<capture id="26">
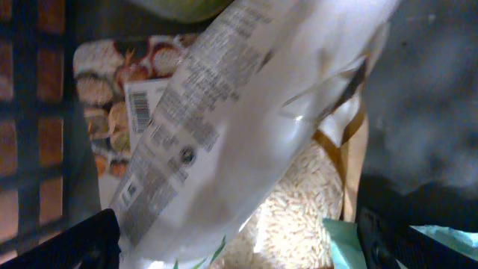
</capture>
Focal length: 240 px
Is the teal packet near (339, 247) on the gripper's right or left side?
Right.
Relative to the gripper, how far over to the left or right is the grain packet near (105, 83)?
7.3 cm to the left.
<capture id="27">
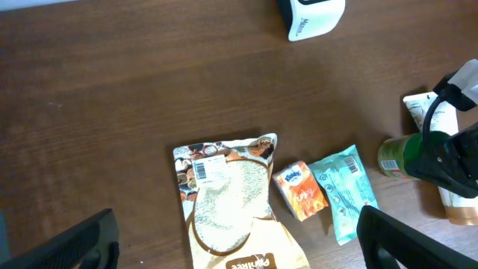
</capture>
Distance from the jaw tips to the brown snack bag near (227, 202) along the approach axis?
19.9 cm.
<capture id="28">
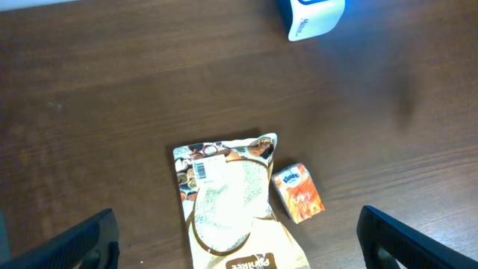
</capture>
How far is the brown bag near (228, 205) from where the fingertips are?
26.2 cm.
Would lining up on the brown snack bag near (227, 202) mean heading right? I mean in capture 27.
Nope.
